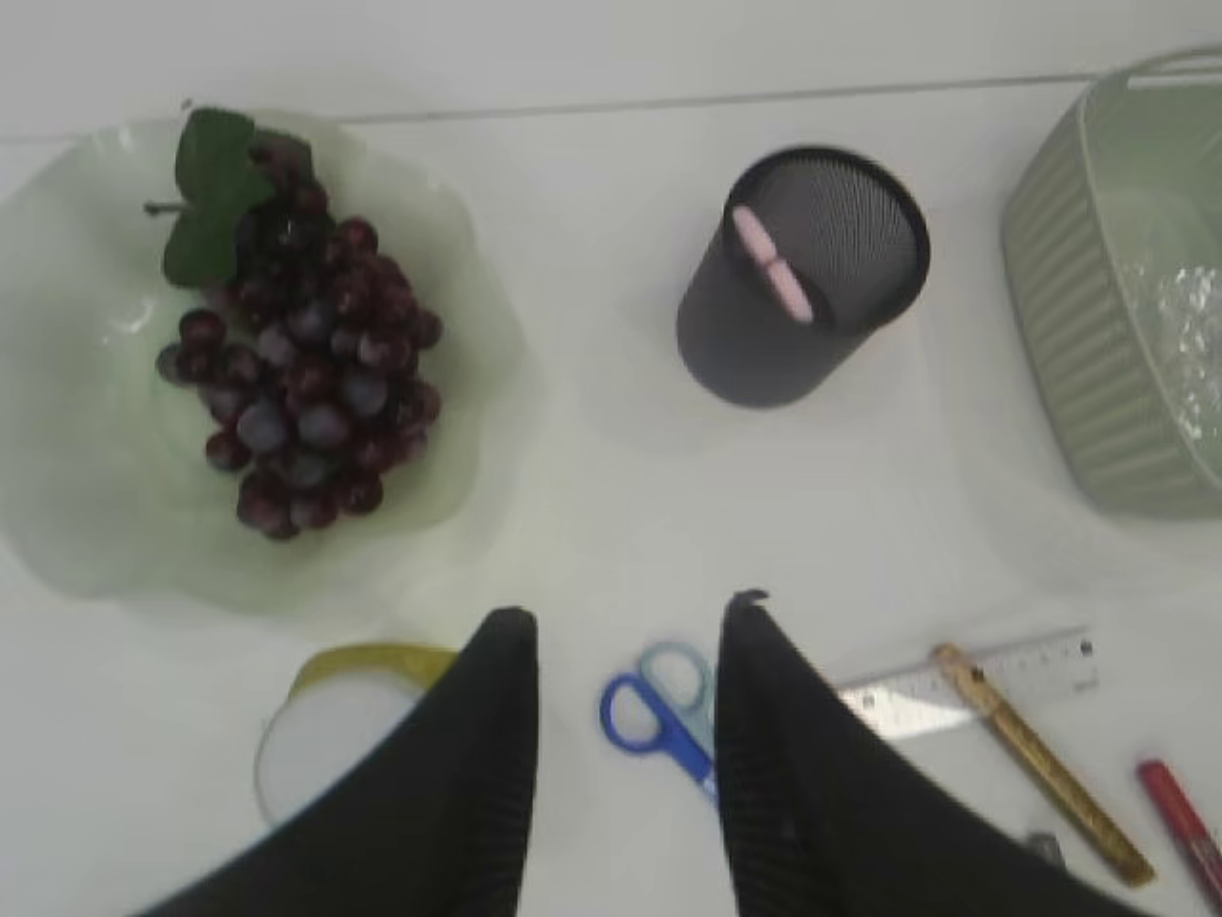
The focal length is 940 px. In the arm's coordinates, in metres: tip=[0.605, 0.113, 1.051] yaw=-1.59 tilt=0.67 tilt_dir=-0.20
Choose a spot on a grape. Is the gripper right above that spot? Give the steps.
Grape: at (260, 425)
Where the gripper would land: (521, 700)
Error right in the picture ~ -0.103 m
Error up in the picture ~ 0.095 m
Picture right, in the arm's axes = (cos(yaw), sin(yaw)) = (cos(-1.59), sin(-1.59)) = (-0.019, -1.000)
Picture up, in the arm's axes = (-sin(yaw), cos(yaw)) = (1.000, -0.019)
Move = error right * picture right + error up * picture up = -0.103 * (-0.019, -1.000) + 0.095 * (1.000, -0.019) = (0.097, 0.101) m
Goal = tip + move = (0.605, 0.113) + (0.097, 0.101) = (0.702, 0.214) m
Length of the move = sqrt(0.097**2 + 0.101**2) = 0.140 m
Lined up (within 0.02 m)? 0.140 >= 0.02, so no
